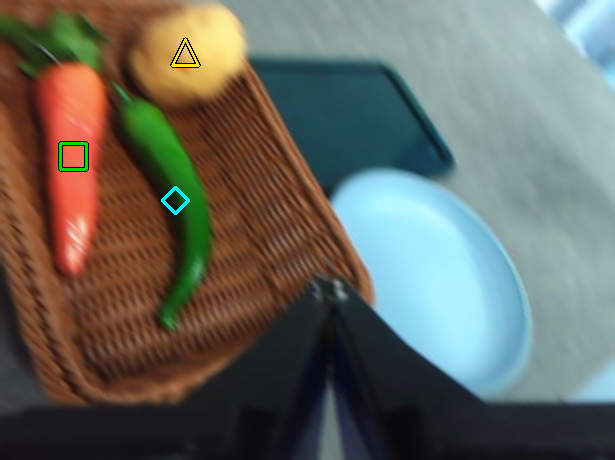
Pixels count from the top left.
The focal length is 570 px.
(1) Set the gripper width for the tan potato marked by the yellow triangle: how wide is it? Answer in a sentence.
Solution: Measured across, the tan potato marked by the yellow triangle comes to 85 mm.
